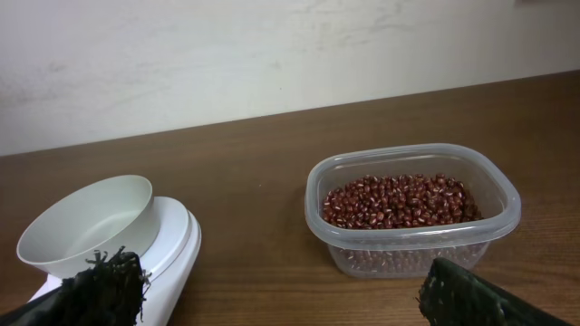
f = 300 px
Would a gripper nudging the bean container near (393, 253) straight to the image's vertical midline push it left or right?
left

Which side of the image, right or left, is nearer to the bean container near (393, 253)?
right

